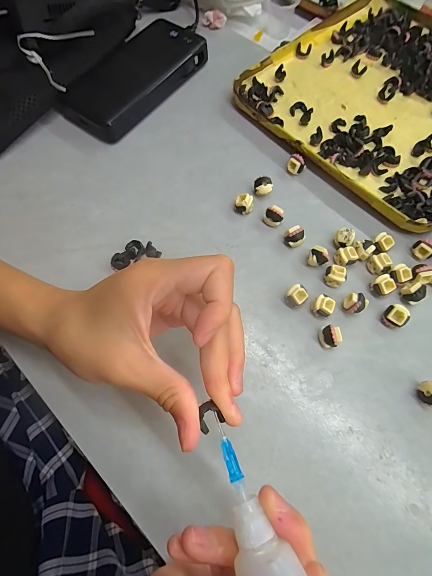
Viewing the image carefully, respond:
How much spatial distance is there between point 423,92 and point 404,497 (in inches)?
14.46

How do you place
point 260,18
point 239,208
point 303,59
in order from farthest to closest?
point 260,18 > point 303,59 > point 239,208

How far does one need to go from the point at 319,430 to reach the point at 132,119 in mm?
326

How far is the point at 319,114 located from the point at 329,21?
0.452 ft

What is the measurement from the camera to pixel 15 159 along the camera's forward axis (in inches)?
12.31

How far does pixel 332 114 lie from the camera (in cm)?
32.2

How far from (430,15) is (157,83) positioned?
320mm

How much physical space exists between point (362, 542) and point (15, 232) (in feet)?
1.149

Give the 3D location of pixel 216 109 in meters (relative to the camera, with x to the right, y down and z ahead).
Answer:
(0.001, -0.189, 0.332)

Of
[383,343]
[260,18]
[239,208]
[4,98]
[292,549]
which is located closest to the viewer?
[292,549]

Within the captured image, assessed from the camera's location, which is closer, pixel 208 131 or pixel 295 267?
pixel 295 267

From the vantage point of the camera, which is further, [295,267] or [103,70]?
[103,70]

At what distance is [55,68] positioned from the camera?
33.0 cm

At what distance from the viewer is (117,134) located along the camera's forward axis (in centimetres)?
31.1

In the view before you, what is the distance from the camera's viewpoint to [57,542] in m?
0.324

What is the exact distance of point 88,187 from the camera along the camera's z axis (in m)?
0.299

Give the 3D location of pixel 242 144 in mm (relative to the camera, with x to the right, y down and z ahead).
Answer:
(26, -143, 311)

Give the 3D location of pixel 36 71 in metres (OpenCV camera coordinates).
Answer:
(-0.185, -0.223, 0.322)

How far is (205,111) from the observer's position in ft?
1.087

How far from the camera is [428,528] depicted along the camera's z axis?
0.192m

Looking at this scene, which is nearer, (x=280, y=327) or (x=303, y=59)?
(x=280, y=327)

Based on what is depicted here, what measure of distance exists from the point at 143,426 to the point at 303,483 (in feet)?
0.369

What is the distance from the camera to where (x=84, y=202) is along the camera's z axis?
29.2cm
